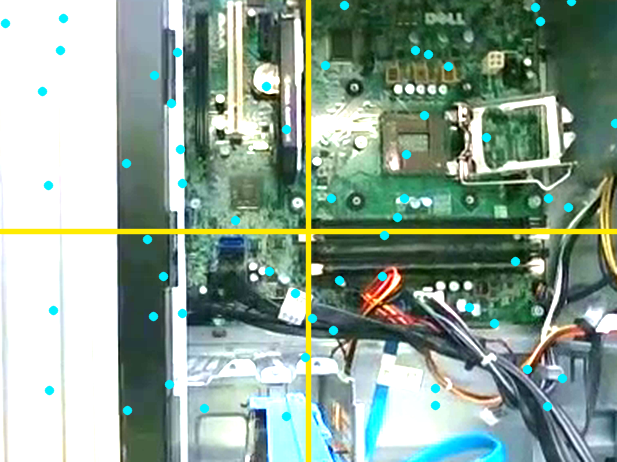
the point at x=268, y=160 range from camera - 42.7 centimeters.
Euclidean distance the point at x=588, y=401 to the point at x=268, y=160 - 23.8 centimeters.
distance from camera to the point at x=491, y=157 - 44.1 centimeters.
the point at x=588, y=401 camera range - 35.2 centimeters.
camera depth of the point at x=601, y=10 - 39.9 centimeters.
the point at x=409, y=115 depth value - 43.8 centimeters.
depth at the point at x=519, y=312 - 43.4 centimeters.
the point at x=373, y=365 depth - 42.3 centimeters.
